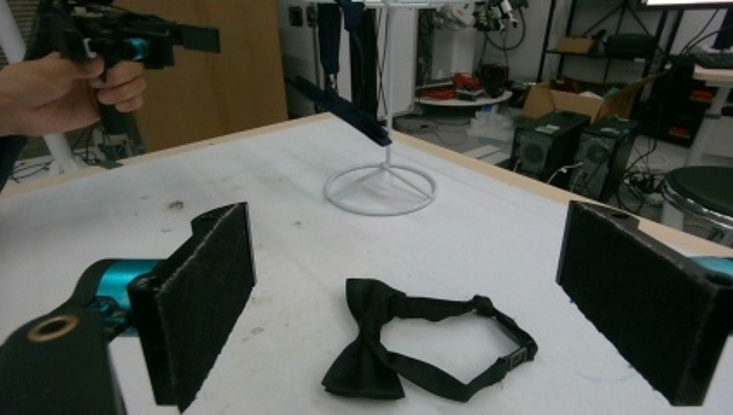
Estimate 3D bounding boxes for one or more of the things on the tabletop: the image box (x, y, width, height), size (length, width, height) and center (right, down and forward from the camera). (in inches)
black bow tie: [322, 278, 216, 123], [5.0, 3.5, 0.8], [1.7, 3.5, 9.7] in

